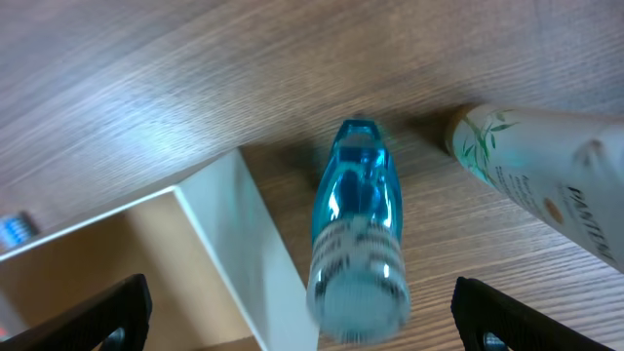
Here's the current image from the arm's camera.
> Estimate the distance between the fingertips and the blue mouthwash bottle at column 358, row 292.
roughly 0.6 inches
